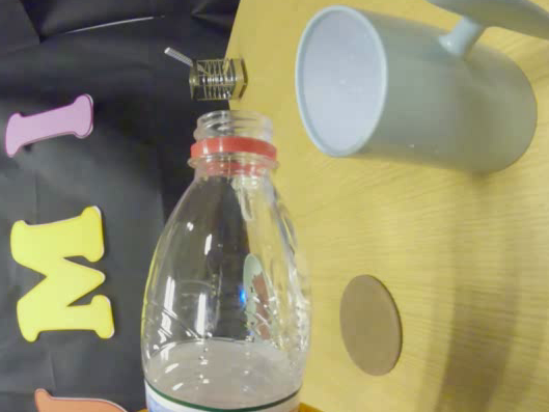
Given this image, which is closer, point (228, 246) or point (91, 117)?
point (228, 246)

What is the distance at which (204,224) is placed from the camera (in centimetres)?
10.2

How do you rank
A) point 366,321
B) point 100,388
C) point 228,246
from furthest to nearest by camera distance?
1. point 100,388
2. point 366,321
3. point 228,246

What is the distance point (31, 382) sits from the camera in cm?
58.9

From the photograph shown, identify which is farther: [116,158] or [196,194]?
[116,158]

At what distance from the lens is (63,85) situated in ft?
2.645

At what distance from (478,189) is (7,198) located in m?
0.979

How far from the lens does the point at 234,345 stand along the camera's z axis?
9.1 cm

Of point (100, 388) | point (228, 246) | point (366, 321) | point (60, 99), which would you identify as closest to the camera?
point (228, 246)

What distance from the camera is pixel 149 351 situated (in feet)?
0.308

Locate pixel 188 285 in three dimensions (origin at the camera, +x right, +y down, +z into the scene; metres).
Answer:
(-0.025, 0.027, 0.095)

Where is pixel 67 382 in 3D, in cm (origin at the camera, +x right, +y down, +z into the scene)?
(-50.2, 48.1, 61.1)

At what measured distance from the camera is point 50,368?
61.2 cm

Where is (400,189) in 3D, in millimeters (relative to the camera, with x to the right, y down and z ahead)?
(126, -24, 328)

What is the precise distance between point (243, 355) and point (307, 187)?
1.475ft

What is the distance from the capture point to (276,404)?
0.290ft

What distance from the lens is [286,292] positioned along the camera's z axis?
0.333 ft

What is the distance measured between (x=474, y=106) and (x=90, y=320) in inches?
32.52

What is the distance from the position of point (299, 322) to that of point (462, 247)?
0.211 metres

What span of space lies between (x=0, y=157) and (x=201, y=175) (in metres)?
0.969

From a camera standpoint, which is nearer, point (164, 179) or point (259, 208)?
point (259, 208)

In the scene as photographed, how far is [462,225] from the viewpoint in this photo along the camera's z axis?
252 millimetres

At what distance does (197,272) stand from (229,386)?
0.134 feet
